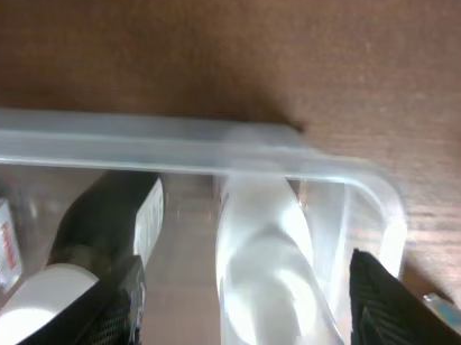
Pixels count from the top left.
Q: how much do we shift the wrist sideways to center the fingers on the container located at [24, 156]
Report lengths in metres. Count left as positive.
A: 0.064
Q: Could you work out how far sideways the hand needs to shift to line up with the bottle located at [110, 225] (metres)? Count left as positive.
A: 0.049
Q: Along the approach direction, how far is the container located at [24, 156] past the fingertips (metres)?
A: 0.027
Q: How much more must the gripper move forward for its fingers to be level with the bottle located at [110, 225] (metres)?
A: 0.046
Q: wrist cam says up or down from the gripper's centerline for the container located at [24, 156]?
A: up
